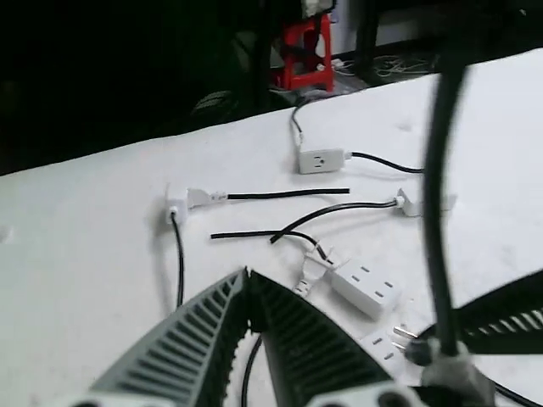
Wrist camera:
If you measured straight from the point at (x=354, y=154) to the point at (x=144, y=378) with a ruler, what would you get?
Approx. 0.332 meters.
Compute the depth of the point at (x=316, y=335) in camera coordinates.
Approx. 0.101 meters.
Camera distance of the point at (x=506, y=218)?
Approx. 0.330 meters.
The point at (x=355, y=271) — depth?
Approx. 0.281 meters.
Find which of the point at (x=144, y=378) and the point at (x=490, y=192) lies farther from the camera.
The point at (x=490, y=192).
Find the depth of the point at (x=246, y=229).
Approx. 0.324 meters.
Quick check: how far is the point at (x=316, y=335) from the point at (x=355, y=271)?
Approx. 0.189 meters.
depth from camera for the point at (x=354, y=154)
Approx. 0.384 meters.
